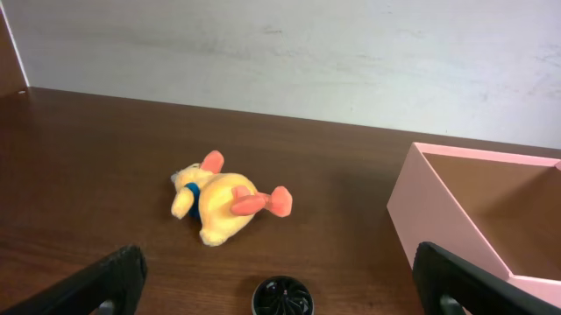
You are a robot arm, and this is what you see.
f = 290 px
Relative to the fingertips, the closer of the yellow-orange plush toy and the black round disc is the black round disc.
